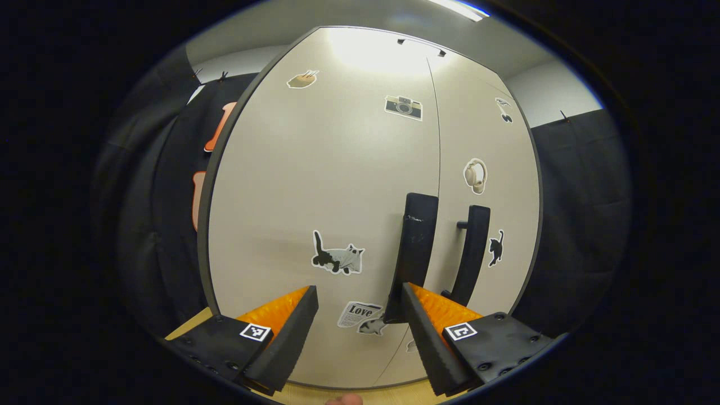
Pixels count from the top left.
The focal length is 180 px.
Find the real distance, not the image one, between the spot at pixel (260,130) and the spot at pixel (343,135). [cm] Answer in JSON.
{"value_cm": 9.9}
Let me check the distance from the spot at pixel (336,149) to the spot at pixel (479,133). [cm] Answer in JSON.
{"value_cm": 21.3}
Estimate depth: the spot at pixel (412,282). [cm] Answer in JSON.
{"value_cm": 13.6}
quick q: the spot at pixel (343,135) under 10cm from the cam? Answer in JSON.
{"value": false}
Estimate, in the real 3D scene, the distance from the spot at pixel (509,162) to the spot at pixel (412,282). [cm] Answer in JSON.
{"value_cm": 26.3}
